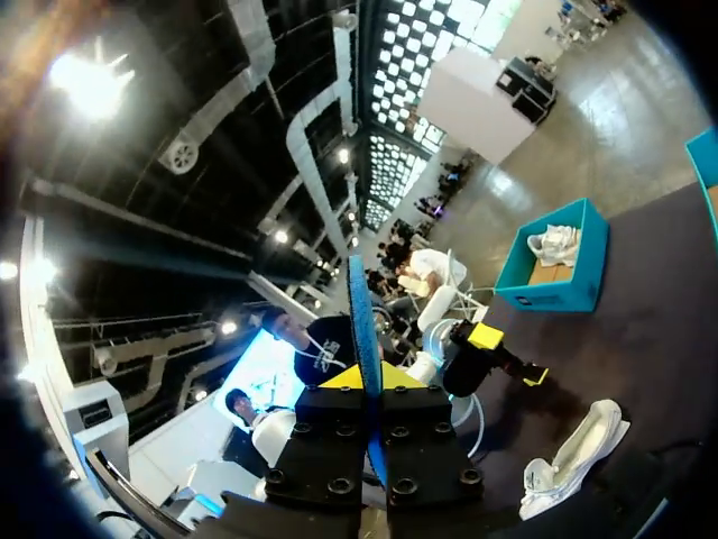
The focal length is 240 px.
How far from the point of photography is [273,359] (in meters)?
1.721

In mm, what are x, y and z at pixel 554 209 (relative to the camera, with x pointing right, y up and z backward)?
(2027, 752, -2023)

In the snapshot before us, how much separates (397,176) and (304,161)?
3248 millimetres

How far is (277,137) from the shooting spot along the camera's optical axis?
4660 mm

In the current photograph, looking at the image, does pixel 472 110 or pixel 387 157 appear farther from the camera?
pixel 387 157

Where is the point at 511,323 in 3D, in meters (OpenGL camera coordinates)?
(0.507, -0.178, -0.766)

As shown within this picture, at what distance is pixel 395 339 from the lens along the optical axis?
292.0cm

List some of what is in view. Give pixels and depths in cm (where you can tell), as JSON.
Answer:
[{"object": "insole", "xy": [361, 326], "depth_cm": 9.9}, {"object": "shoe", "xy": [572, 455]}]

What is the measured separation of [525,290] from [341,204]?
26.332 ft

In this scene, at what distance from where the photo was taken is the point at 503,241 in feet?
9.820

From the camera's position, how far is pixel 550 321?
0.569 m

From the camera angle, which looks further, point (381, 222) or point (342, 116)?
point (381, 222)

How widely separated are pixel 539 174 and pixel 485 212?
5.426 ft

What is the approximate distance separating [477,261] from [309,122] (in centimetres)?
508.0

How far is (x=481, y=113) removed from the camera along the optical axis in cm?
413.3

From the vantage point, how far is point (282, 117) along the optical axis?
4347 millimetres

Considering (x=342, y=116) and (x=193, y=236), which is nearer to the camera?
(x=193, y=236)

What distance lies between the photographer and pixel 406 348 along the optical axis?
2757 mm
